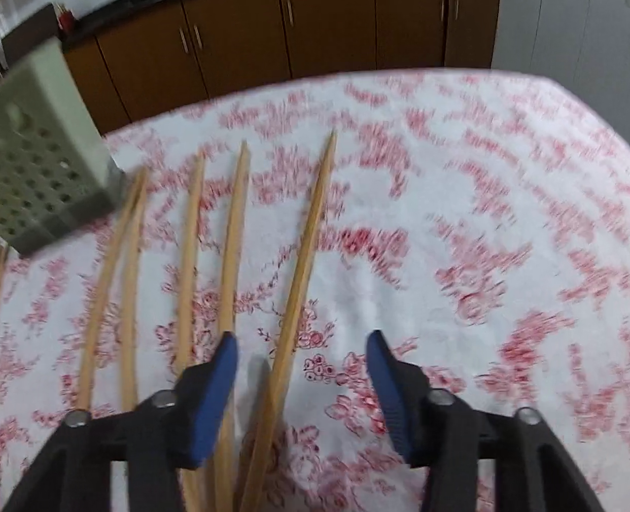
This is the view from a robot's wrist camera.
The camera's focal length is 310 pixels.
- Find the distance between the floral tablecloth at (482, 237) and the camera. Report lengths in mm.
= 166
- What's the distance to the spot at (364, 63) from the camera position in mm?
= 1218
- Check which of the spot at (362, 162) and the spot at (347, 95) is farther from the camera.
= spot at (347, 95)
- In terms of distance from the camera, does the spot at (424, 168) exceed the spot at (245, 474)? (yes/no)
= yes
